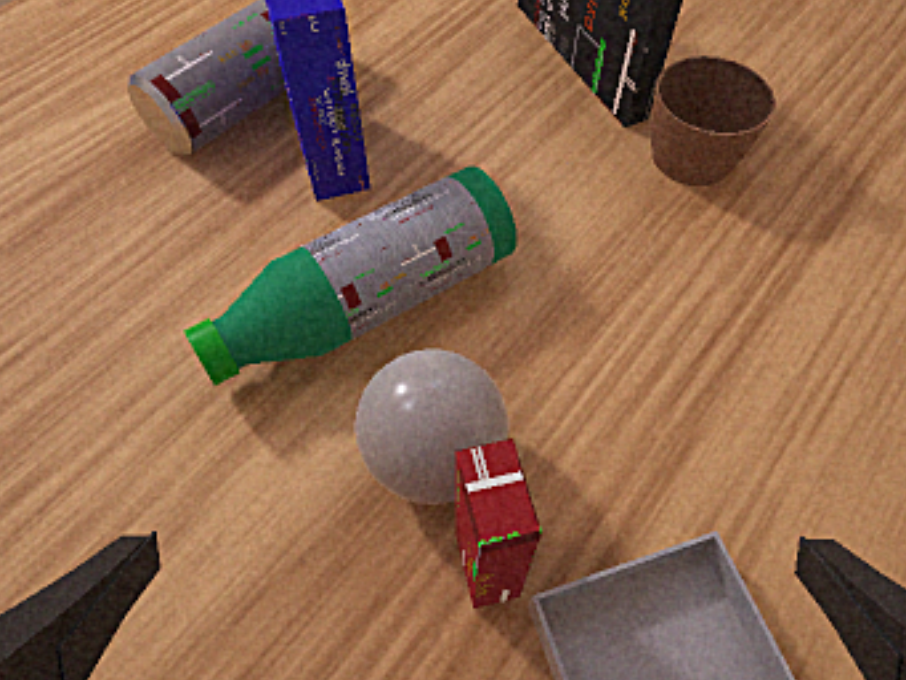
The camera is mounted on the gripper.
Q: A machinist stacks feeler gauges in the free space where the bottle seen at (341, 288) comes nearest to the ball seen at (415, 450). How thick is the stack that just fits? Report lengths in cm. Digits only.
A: 3
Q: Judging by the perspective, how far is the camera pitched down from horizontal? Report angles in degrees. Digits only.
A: 58
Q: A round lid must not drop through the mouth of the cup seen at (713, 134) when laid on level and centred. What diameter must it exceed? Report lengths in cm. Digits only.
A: 6
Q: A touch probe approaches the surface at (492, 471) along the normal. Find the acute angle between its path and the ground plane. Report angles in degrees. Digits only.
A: 90
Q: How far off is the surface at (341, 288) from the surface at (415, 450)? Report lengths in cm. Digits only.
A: 9
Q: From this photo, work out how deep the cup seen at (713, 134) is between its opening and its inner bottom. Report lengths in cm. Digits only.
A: 4
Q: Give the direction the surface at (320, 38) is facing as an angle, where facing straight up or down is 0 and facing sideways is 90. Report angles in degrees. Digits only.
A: 90
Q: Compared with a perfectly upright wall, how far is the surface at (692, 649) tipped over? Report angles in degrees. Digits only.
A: 90
